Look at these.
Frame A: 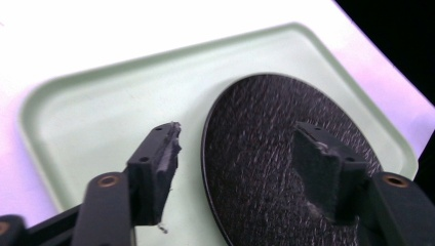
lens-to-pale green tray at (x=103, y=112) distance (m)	0.17
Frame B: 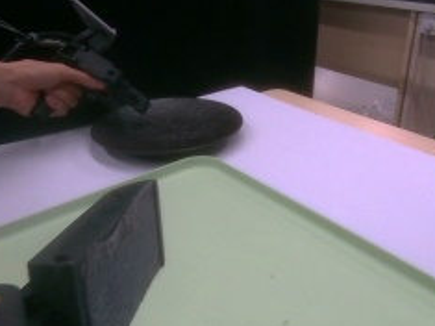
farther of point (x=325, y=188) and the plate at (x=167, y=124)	plate at (x=167, y=124)
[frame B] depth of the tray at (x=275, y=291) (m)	0.31
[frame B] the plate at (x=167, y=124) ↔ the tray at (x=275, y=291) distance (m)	0.36
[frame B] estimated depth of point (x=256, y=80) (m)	1.12
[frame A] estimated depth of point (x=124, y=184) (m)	0.06
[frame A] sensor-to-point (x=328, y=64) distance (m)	0.34
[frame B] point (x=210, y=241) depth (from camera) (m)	0.37
